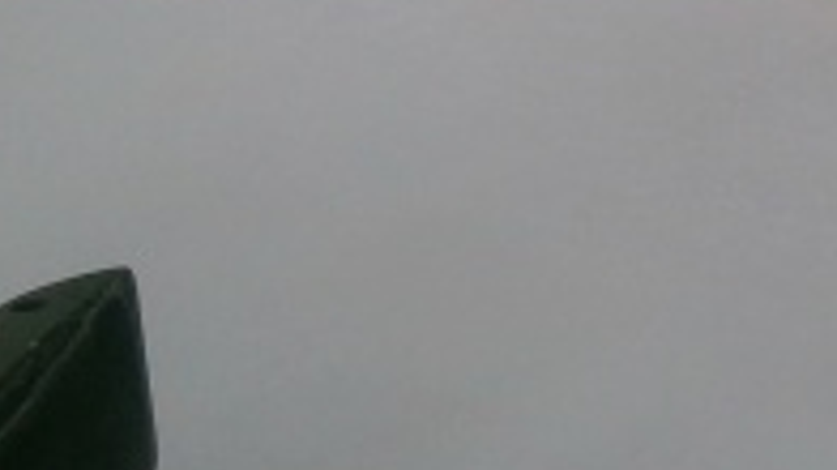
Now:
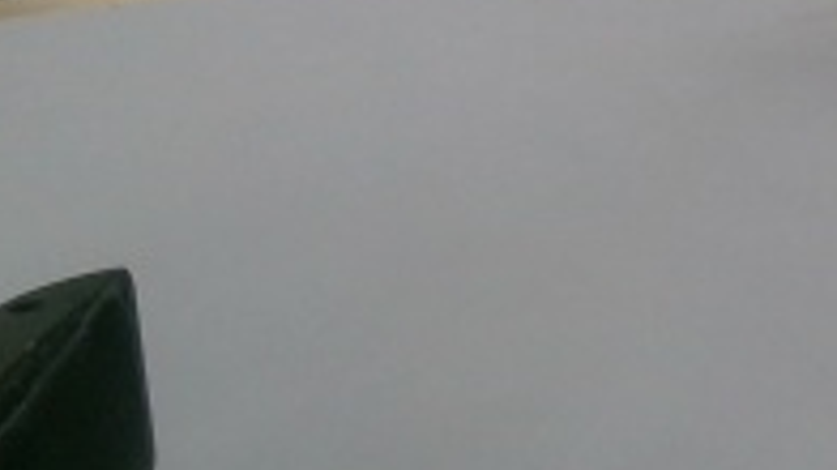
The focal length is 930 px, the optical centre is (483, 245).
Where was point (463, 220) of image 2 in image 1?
[413, 205]
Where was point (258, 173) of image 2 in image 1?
[194, 150]
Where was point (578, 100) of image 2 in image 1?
[537, 79]
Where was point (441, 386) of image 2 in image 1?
[385, 387]
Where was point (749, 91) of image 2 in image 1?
[714, 74]
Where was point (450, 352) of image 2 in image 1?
[395, 349]
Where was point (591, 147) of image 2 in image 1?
[549, 129]
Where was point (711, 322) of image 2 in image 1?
[671, 319]
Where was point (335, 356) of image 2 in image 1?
[271, 353]
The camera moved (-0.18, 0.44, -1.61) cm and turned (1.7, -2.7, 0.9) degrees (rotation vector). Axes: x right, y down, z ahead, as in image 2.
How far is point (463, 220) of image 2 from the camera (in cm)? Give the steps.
In image 1: (413, 205)
Lens distortion: small
Corrected for the turn = (413, 205) rotated by (-1.7, 2.7, -0.9) degrees = (457, 233)
Disparity in y = 233 - 220 = 13 px
Pixels from centre = 233 - 245 = -12 px
Depth = (focal length * move down - pixels from centre * move ahead) / disparity = (930 * 0.44 - (-12) * (-1.61)) / 13 = (409.2 - 19.32) / 13 = 389.88 / 13 = 30.0 cm
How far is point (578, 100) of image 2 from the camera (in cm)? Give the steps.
In image 1: (537, 79)
Lens distortion: small
Corrected for the turn = (537, 79) rotated by (-1.7, 2.7, -0.9) degrees = (578, 106)
Disparity in y = 106 - 100 = 6 px, too small to triangulate
Depth by eye ≈ 37.3 cm
